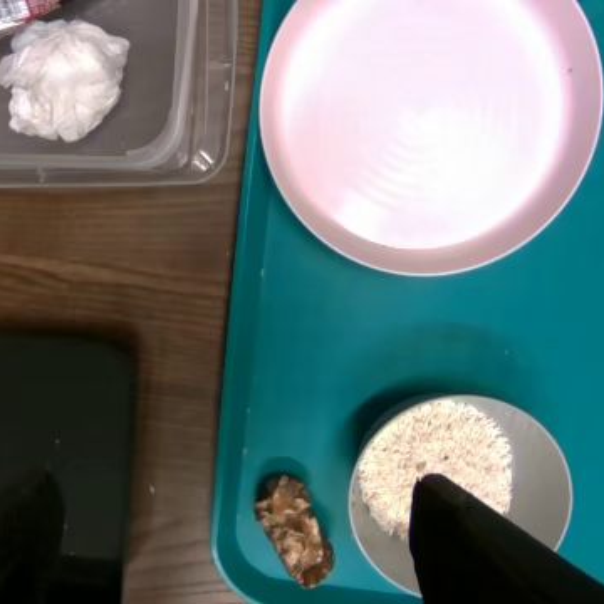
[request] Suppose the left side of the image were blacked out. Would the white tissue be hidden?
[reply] yes
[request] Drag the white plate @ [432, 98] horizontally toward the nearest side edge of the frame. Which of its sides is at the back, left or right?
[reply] left
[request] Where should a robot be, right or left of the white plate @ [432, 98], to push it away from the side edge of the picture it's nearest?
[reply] right
